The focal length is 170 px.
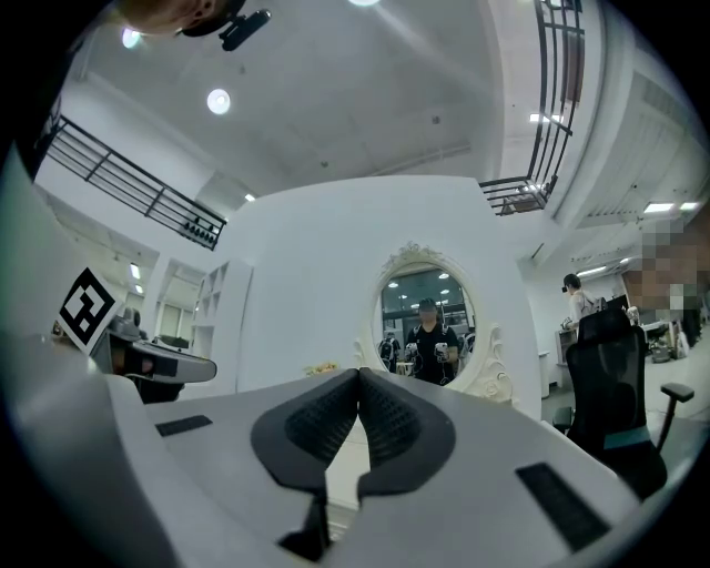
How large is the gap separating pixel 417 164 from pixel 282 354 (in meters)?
5.67

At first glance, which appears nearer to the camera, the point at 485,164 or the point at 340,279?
the point at 340,279

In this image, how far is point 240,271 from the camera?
4.973 ft

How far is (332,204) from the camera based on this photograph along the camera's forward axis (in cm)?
131.0

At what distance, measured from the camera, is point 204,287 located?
66.12 inches

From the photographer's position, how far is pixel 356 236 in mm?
1054

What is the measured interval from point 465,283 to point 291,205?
1.79 meters

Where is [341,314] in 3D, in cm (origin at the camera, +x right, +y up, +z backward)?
(-8.6, -16.5, -91.8)

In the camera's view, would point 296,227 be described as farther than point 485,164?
No

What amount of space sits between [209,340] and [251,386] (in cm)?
90.4

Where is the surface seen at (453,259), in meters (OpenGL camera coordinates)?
(0.454, 0.121, -0.722)

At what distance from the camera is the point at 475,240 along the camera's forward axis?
70.3cm

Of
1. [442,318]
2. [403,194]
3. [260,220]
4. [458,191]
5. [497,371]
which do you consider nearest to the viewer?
[497,371]

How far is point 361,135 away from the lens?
11.507ft

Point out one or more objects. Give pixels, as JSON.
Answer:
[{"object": "mirror", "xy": [427, 325]}]

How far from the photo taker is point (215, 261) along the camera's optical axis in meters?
2.51

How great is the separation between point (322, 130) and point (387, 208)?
14.022 ft

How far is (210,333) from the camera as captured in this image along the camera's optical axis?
4.780ft
